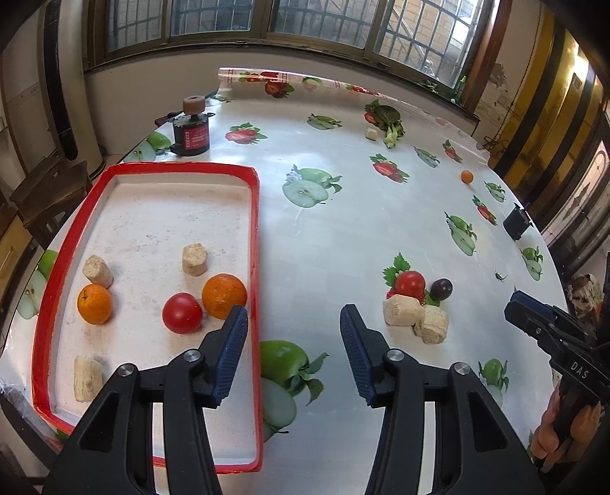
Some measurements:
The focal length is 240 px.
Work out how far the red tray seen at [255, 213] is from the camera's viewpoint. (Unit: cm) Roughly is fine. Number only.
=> 23
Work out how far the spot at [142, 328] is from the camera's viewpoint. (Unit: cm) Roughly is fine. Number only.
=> 16
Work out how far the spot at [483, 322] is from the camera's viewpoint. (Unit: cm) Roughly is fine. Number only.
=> 22
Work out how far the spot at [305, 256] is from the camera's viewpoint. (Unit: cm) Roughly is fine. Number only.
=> 24
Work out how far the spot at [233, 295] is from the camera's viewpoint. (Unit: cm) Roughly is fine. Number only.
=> 17
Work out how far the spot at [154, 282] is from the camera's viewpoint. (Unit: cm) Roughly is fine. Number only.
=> 19
